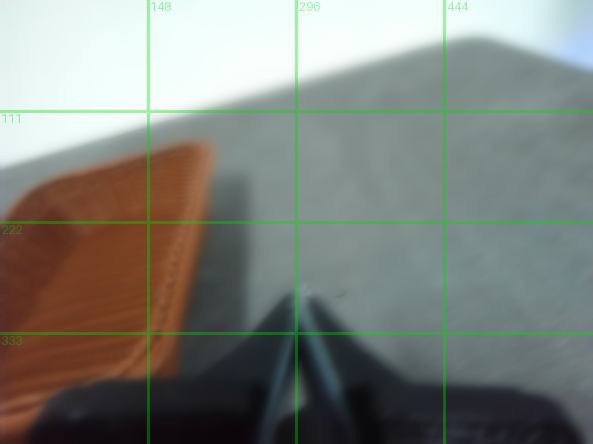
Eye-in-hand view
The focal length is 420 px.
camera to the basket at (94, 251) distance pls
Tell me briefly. 39.5 centimetres or so.
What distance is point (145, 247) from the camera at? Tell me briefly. Depth: 37.9 centimetres.
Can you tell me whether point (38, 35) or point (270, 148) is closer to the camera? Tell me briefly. Point (270, 148).
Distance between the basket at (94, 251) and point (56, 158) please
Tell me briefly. Somewhere around 36.7 centimetres.
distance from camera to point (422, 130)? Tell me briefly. About 46.7 centimetres from the camera.
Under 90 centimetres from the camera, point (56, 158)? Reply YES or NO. YES
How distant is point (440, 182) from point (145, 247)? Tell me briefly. About 27.3 centimetres, straight-line.
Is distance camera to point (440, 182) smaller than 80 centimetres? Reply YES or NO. YES
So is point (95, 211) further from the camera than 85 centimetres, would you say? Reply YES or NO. NO
